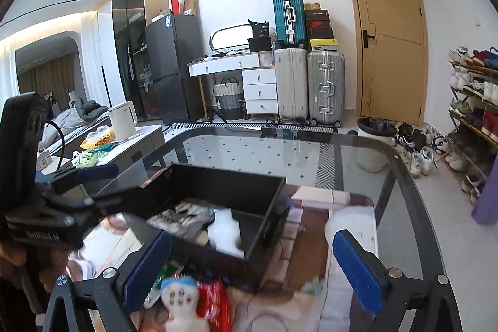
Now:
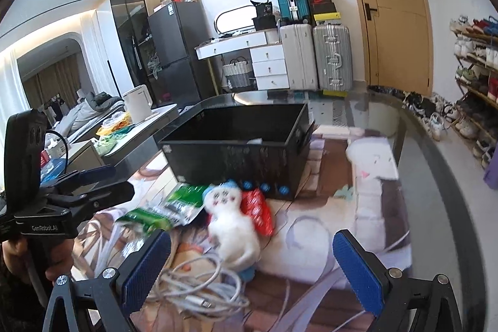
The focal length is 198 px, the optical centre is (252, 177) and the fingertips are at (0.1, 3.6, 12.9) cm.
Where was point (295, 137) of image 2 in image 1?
[263, 236]
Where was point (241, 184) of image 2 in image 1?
[202, 272]
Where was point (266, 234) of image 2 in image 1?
out of view
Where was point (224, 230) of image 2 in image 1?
out of view
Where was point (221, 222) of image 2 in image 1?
[176, 326]
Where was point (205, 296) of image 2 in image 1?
out of view
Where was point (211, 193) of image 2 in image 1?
[168, 289]
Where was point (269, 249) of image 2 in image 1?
out of view
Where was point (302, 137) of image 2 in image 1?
[274, 224]
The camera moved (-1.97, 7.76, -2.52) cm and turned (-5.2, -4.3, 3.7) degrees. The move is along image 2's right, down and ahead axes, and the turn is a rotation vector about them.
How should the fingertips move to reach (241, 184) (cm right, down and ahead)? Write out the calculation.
Match in image 1: (202, 272)
Lens distortion: too large to triangulate
Estimated depth ≈ 22.8 cm
Right of the camera = (x - centre x) × depth / focal length = (241 - 252) × 22.8 / 198 = -1.3 cm
Down from the camera = (y - centre y) × depth / focal length = (184 - 177) × 22.8 / 198 = 0.8 cm
From the fingertips = (right, down, depth) - fingertips = (-1.3, 0.8, 22.8) - (0.1, 3.6, 12.9) = (-1.4, -2.8, 9.9) cm
Would closing now pinch that exact spot? no
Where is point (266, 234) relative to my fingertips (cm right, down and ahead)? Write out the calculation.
Match in image 1: out of view, so can't triangulate
Estimated depth ≈ 17.3 cm
Right of the camera ≈ 1.3 cm
Down from the camera ≈ 5.2 cm
From the fingertips = (right, down, depth) - fingertips = (1.3, 5.2, 17.3) - (0.1, 3.6, 12.9) = (1.2, 1.6, 4.4) cm
Would closing now pinch that exact spot? no
